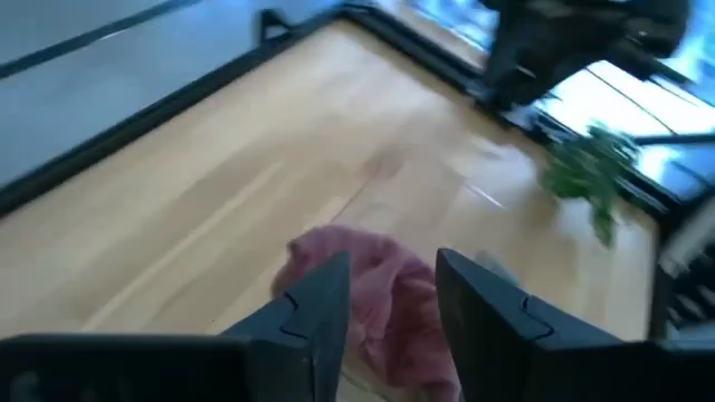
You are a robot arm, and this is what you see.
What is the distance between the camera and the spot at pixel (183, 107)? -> 50.9 cm
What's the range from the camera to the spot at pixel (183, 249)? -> 41.0 cm
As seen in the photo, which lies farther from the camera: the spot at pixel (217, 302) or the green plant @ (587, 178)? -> The green plant @ (587, 178)
